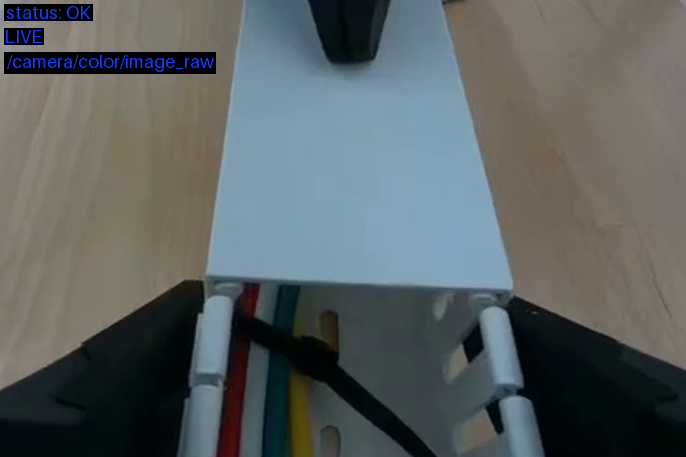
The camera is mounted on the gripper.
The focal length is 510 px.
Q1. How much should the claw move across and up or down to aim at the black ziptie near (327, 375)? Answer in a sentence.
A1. Slide 0.2 cm left and 1.9 cm down.

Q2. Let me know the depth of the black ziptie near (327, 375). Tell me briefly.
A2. Around 11.6 cm.

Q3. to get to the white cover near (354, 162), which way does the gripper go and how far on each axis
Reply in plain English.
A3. 0.2 cm right, 3.1 cm up and 0.1 cm forward, relative to the hand.

